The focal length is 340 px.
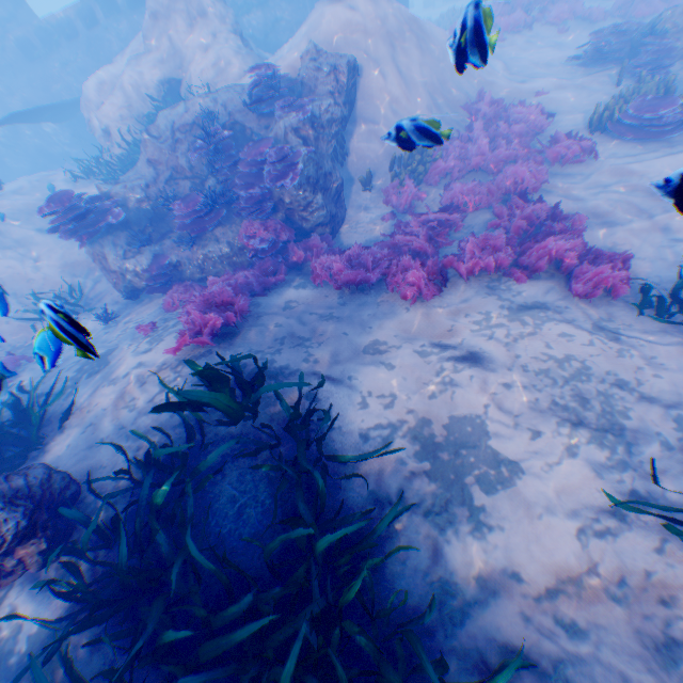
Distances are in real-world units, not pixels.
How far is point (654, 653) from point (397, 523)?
7.86 feet

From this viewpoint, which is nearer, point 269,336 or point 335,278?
point 269,336

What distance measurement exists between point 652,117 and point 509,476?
10.3 meters

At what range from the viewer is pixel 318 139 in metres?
9.09

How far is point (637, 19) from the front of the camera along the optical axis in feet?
47.0

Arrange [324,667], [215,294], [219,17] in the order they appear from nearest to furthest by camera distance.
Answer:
1. [324,667]
2. [215,294]
3. [219,17]

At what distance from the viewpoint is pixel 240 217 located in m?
9.02

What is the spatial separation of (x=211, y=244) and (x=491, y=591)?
882cm

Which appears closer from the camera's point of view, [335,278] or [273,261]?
[335,278]

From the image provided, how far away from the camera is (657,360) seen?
4.86 meters

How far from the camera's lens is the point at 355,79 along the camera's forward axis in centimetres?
994

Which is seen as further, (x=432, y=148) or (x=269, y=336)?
(x=432, y=148)

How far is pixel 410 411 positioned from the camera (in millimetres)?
4816

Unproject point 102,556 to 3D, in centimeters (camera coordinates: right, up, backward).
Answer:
(-286, -258, -409)

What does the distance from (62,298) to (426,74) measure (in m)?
12.9

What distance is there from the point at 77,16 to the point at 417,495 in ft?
88.5

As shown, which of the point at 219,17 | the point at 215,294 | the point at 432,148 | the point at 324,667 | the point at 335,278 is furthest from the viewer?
the point at 219,17

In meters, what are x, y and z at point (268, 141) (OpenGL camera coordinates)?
(-1.82, 4.98, -8.49)

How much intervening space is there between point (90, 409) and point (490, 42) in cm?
758

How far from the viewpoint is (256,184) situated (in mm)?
8562

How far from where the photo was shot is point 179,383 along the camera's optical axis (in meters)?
5.51

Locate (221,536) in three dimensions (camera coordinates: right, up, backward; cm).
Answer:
(-138, -224, -392)

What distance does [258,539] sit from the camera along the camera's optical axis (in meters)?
3.85
